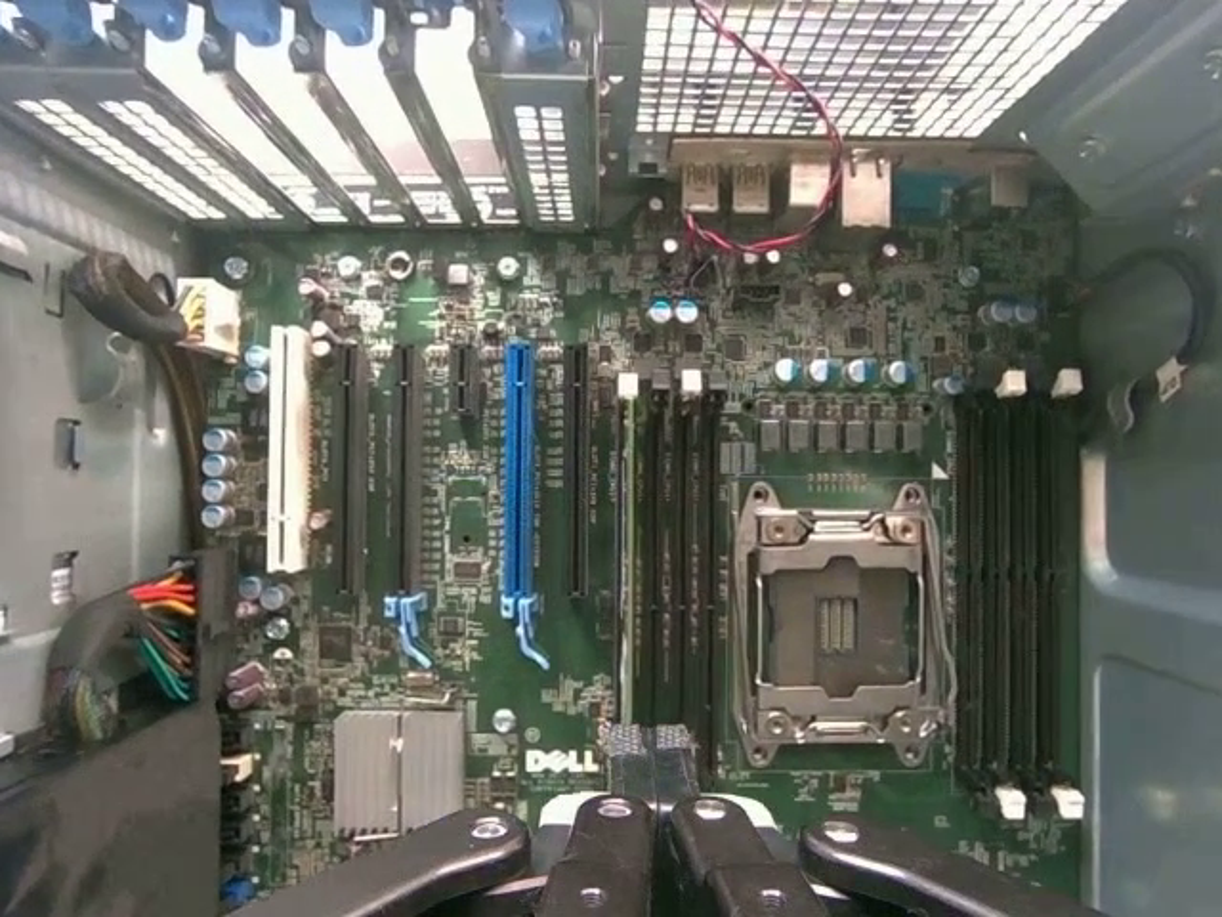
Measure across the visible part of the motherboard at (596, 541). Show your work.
Actual size ~ 31.4 cm
Edges: (226, 543), (1072, 540)
Apparent size = sqrt((1072 - 226)**2 + (543 - 540)**2) = 846 px
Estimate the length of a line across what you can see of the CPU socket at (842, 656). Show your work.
Actual size ~ 8.4 cm
Edges: (842, 511), (842, 742)
Apparent size = 742 - 511 = 231 px
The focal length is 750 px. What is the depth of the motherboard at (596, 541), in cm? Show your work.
Depth = focal length * actual size / apparent size = 750 * 31.4 / 846 = 27.8 cm
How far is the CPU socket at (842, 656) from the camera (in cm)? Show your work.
Depth = focal length * actual size / apparent size = 750 * 8.4 / 231 = 27.3 cm
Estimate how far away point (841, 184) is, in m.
0.25
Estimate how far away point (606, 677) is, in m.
0.28
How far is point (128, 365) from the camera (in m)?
0.24
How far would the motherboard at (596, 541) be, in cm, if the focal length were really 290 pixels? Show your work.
Depth = focal length * actual size / apparent size = 290 * 31.4 / 846 = 10.8 cm
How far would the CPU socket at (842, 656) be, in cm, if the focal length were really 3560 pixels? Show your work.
Depth = focal length * actual size / apparent size = 3560 * 8.4 / 231 = 129.5 cm
